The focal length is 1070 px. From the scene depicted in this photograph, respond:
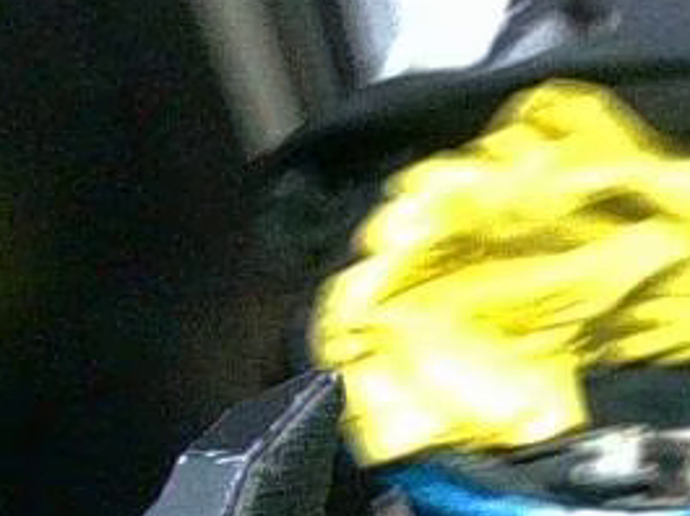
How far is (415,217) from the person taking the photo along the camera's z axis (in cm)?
46.7

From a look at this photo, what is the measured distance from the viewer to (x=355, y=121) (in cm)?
48.7

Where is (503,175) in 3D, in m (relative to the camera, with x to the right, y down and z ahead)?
(0.069, -0.035, 0.457)

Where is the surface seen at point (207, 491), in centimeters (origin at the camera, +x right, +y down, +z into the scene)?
(-1.1, 1.9, 8.7)

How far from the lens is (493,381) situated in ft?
1.39

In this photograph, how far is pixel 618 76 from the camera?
44.3cm

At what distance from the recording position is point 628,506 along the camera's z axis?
39.2cm

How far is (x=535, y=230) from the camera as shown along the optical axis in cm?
44.4

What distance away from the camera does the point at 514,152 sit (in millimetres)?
463

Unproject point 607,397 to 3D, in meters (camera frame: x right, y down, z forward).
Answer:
(0.110, 0.059, 0.434)

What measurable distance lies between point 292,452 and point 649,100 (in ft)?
1.24

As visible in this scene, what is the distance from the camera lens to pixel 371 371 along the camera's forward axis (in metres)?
0.43

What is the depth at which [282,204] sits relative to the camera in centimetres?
50.5
